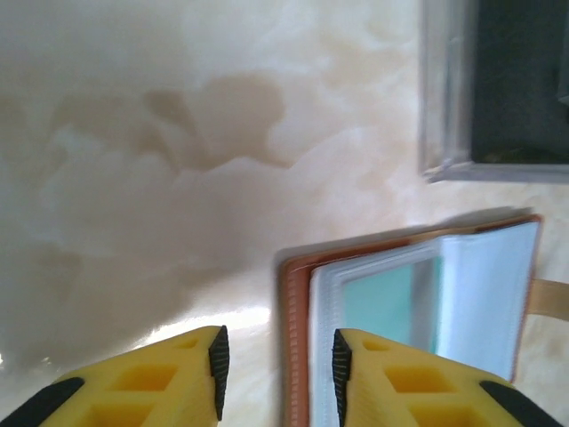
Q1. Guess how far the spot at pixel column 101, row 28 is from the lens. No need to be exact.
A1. About 8 cm.

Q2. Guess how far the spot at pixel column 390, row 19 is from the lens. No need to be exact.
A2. About 12 cm.

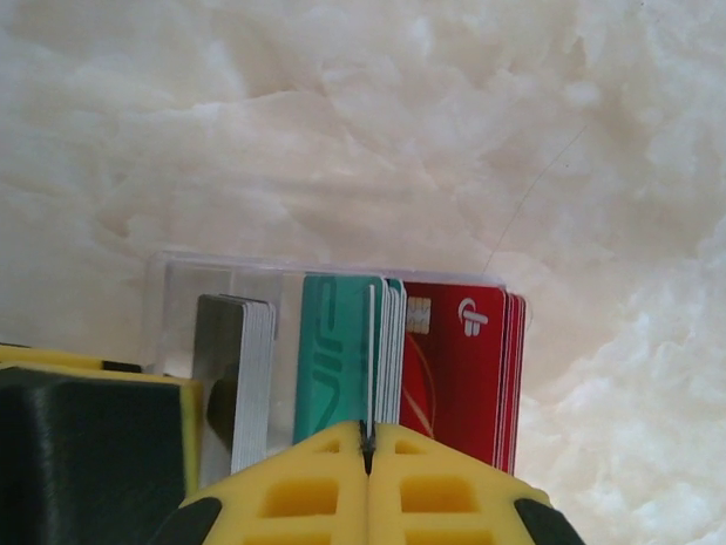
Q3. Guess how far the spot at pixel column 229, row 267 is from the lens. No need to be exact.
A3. About 19 cm.

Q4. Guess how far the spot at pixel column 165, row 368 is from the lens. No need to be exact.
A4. About 18 cm.

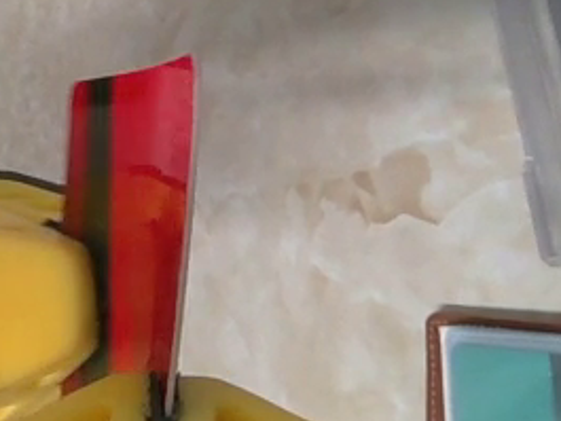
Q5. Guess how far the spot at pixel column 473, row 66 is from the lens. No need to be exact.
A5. About 29 cm.

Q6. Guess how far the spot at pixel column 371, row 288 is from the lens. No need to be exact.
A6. About 33 cm.

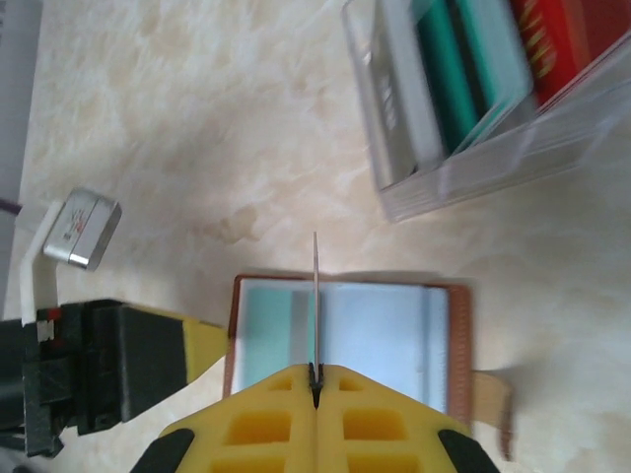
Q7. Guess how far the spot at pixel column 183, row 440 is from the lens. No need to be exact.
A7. About 6 cm.

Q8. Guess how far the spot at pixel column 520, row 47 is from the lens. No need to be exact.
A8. About 14 cm.

